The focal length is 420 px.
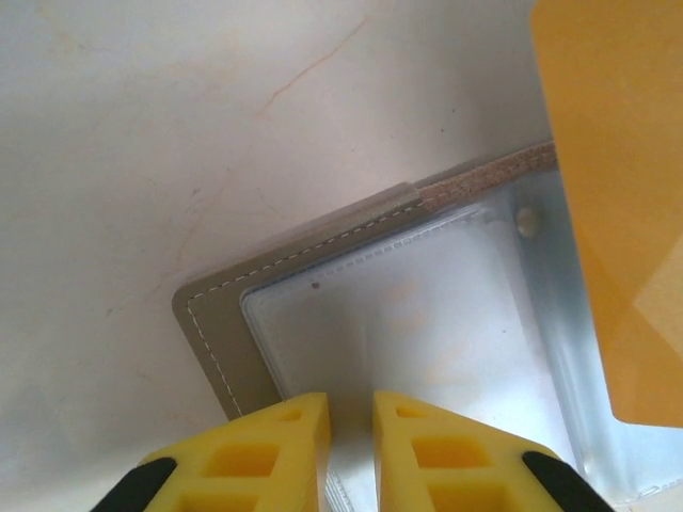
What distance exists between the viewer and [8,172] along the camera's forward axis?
0.077 m

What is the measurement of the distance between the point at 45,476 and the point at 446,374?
94mm

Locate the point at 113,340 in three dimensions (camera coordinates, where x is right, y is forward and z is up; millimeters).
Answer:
(-49, 89, -18)

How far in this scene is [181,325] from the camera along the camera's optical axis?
9.1 centimetres

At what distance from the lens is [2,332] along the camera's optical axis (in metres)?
0.084

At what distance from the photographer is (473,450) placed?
0.068 m

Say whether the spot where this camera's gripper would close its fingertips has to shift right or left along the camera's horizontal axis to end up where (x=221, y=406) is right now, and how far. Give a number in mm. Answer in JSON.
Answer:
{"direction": "left", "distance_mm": 30}

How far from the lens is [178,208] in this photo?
0.279 ft

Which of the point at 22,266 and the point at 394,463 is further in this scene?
the point at 22,266

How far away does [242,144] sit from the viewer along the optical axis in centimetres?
8.4

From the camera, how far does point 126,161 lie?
81mm

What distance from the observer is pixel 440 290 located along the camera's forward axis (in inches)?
3.80

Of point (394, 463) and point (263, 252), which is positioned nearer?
point (394, 463)

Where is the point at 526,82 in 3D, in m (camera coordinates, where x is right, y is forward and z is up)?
(0.041, 0.093, 0.039)

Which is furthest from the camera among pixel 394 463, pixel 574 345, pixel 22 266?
pixel 574 345

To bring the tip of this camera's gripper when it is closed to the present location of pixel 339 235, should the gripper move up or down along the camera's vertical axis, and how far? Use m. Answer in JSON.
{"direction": "up", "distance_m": 0.039}

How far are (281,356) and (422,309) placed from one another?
34 mm

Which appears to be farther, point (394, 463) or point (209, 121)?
point (209, 121)

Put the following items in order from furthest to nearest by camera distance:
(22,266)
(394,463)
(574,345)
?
(574,345) → (22,266) → (394,463)

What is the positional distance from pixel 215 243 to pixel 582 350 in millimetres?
91

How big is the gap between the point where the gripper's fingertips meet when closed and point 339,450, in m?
0.016

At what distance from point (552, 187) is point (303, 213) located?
0.057 metres

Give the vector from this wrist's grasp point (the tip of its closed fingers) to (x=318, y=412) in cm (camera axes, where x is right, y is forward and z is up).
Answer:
(-0.6, -1.4, 0.5)

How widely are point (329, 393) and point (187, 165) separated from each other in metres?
0.059

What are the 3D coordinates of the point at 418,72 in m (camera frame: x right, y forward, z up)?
(0.016, 0.088, 0.039)

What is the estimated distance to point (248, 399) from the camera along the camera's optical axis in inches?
3.80

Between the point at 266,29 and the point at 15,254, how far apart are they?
0.215ft
